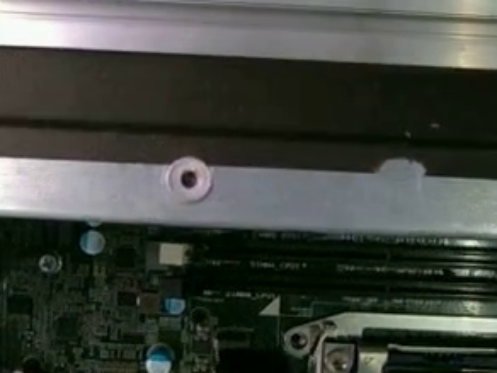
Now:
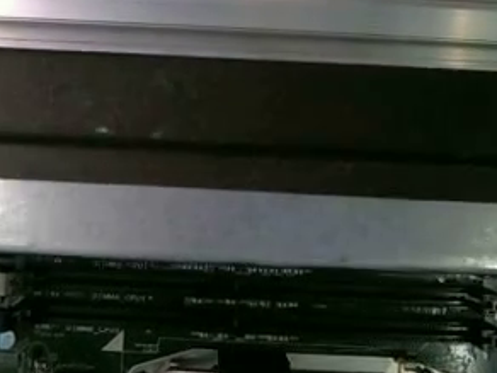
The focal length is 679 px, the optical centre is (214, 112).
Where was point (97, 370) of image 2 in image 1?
[256, 332]
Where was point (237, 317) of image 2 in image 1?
[387, 283]
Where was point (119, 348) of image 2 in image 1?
[276, 312]
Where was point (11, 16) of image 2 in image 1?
out of view
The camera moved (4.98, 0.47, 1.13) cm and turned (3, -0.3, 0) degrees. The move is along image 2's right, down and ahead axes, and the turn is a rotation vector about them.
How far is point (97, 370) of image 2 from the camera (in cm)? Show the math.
Same point in image 1: (256, 332)
Lens distortion: small
Without the rotation = (256, 332) rotated by (-3, 0.3, 0) degrees = (260, 372)
Parallax in x = 260 − 97 = 163 px
Pixels from centre = 260 − 214 = 46 px
Depth = (focal length × move right − pixels from centre × move ahead) / parallax = (679 × 4.98 − 46 × 1.13) / 163 = (3381.42 − 51.98) / 163 = 3329.44 / 163 = 20.4 cm
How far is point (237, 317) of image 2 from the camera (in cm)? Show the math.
Same point in image 1: (387, 283)
Lens distortion: small
Without the rotation = (387, 283) rotated by (-3, 0.3, 0) degrees = (393, 322)
Parallax in x = 393 − 237 = 156 px
Pixels from centre = 393 − 214 = 179 px
Depth = (focal length × move right − pixels from centre × move ahead) / parallax = (679 × 4.98 − 179 × 1.13) / 156 = (3381.42 − 202.27) / 156 = 3179.15 / 156 = 20.4 cm
